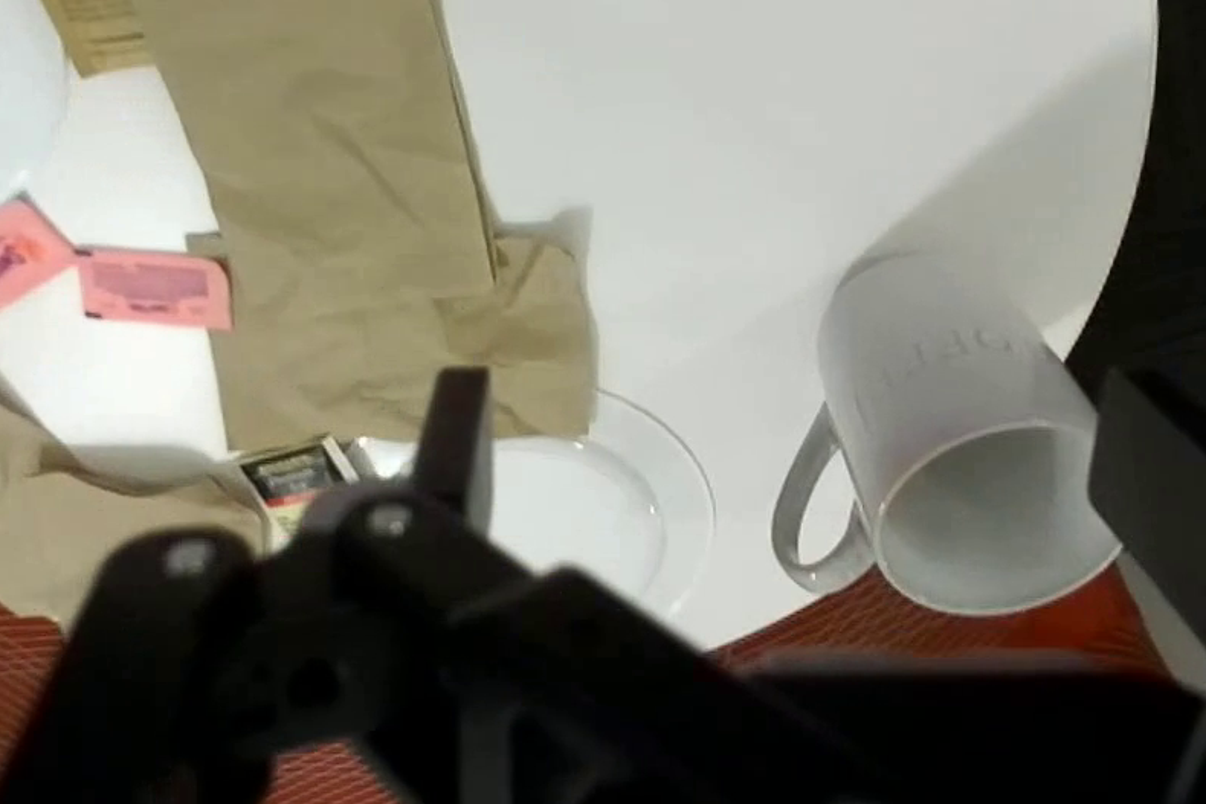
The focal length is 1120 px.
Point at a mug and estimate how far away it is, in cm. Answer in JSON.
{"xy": [954, 418], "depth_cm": 35.7}
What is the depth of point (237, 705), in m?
0.109
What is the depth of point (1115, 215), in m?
0.449
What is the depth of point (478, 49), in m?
0.408
